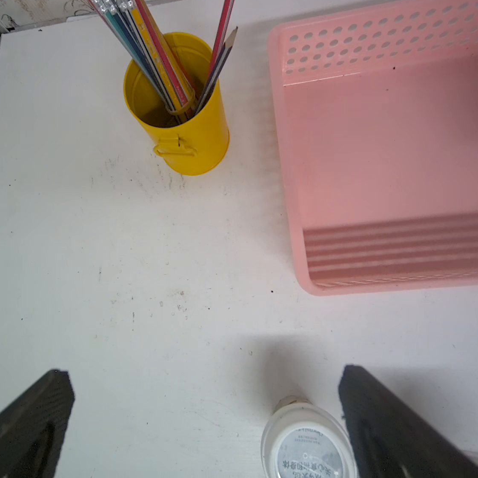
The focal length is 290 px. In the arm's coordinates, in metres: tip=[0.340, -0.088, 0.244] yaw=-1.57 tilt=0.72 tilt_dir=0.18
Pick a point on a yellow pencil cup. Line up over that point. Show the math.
Yellow pencil cup: at (178, 113)
Where the gripper would land: (239, 320)
Gap right in the picture: about -0.051 m
Gap up in the picture: about 0.193 m
Picture right, in the arm's axes = (cos(yaw), sin(yaw)) = (cos(-1.57), sin(-1.57)) = (0.001, -1.000)
Picture up, in the arm's axes = (-sin(yaw), cos(yaw)) = (1.000, 0.001)
Move = gap right * picture right + gap up * picture up = -0.051 * (0.001, -1.000) + 0.193 * (1.000, 0.001) = (0.193, 0.051) m
Goal = tip + move = (0.340, -0.088) + (0.193, 0.051) = (0.533, -0.037) m
Distance to move = sqrt(0.193^2 + 0.051^2) = 0.200 m
Lined up to begin with (within 0.02 m)? 0.200 >= 0.02, so no
